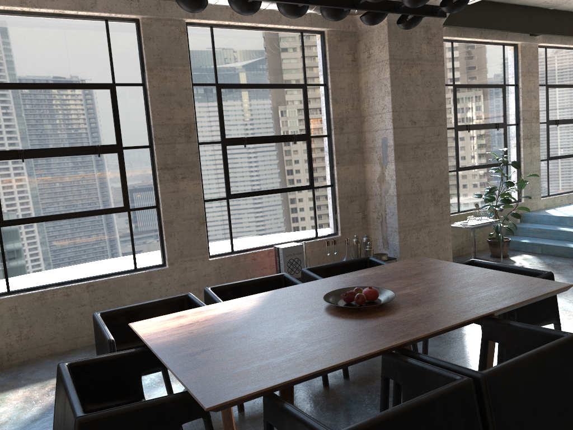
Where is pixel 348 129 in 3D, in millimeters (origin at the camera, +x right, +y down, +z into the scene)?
(781, -1085, 6269)

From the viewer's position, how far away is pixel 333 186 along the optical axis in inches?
247

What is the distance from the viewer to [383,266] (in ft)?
12.8

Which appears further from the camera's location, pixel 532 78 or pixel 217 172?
pixel 532 78

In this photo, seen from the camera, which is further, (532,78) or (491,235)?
(532,78)

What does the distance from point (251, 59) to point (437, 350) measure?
3.65 metres

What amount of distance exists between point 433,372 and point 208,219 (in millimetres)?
3722

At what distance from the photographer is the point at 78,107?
15.6 ft

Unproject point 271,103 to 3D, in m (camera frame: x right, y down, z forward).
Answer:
(-0.18, -1.30, 5.78)

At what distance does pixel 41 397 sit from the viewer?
379 centimetres

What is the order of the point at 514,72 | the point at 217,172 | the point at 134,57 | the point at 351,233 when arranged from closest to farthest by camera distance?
the point at 134,57 → the point at 217,172 → the point at 351,233 → the point at 514,72

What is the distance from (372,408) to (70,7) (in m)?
4.26

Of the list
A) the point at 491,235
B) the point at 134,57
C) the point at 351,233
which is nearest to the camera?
the point at 134,57

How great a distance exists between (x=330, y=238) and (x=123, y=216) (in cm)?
252

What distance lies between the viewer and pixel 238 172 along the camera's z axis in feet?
18.5

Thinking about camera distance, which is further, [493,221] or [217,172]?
[493,221]

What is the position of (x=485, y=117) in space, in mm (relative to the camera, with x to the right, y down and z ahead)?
(3066, -1496, 7649)

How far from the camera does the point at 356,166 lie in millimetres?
6369

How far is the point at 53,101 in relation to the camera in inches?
183

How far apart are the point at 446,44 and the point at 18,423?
22.3 ft

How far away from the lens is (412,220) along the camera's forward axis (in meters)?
6.14

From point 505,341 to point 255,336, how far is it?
1.34 meters

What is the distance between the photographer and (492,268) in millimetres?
3835
